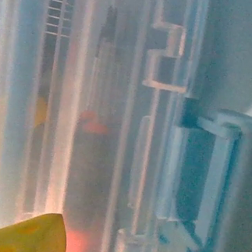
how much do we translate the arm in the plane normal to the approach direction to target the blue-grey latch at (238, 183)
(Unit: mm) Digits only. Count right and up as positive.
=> 15, 39
